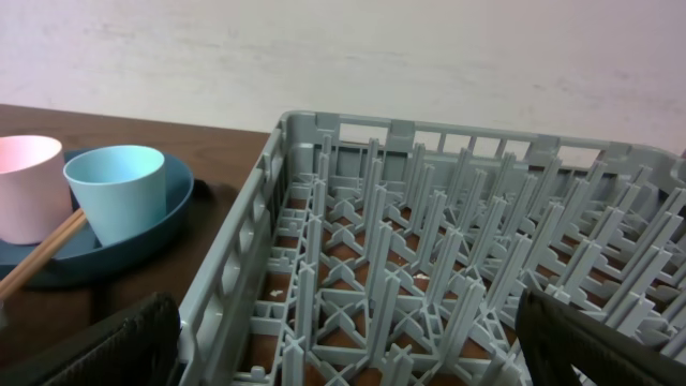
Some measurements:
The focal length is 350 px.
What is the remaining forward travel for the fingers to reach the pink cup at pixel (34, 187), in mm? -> 191 millimeters
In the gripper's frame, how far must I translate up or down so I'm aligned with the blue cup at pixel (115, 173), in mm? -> Down: 47 millimeters
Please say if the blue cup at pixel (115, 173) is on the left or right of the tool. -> Left
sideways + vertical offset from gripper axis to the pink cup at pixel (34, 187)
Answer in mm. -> Left: 258 millimeters, down: 46 millimeters
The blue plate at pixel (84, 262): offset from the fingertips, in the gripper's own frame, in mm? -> Left: 198 millimeters, down: 88 millimeters, forward: 145 millimeters
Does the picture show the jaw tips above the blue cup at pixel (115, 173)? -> No
